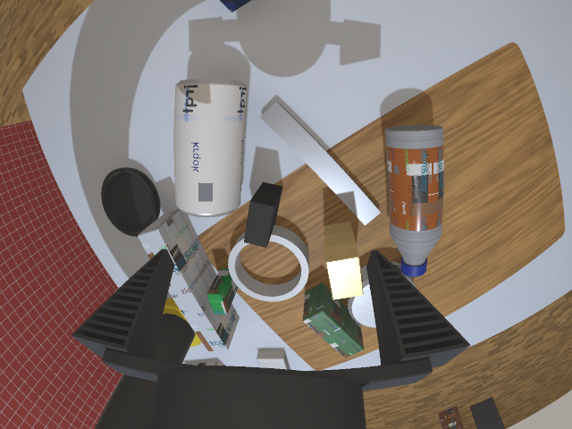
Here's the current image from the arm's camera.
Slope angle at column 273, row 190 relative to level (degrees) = 90
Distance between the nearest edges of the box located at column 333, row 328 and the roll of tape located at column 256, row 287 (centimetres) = 1.8
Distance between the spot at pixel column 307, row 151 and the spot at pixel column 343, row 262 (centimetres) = 11.1
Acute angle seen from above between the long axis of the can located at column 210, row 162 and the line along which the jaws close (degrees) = 84
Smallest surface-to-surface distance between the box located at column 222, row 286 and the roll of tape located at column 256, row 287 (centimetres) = 0.5
